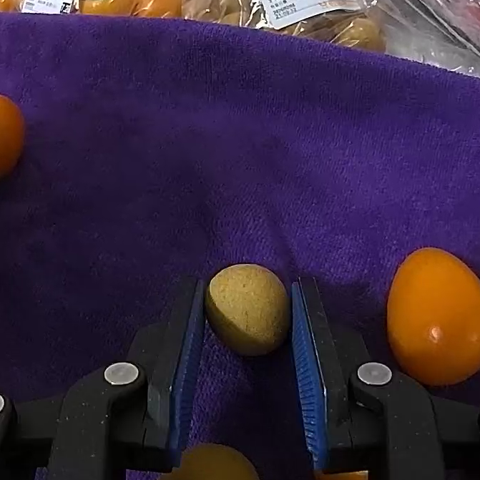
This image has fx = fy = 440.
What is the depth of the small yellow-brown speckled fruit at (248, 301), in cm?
12.1
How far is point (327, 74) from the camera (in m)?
0.170
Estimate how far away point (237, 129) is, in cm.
18.4
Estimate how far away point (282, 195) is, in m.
0.162
